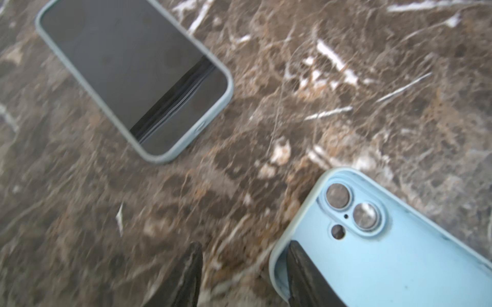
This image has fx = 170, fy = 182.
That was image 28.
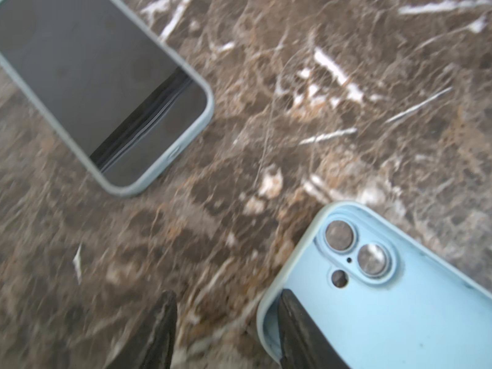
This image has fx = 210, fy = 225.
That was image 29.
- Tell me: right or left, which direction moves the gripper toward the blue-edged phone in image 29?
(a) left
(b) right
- a
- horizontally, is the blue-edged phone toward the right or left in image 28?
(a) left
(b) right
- a
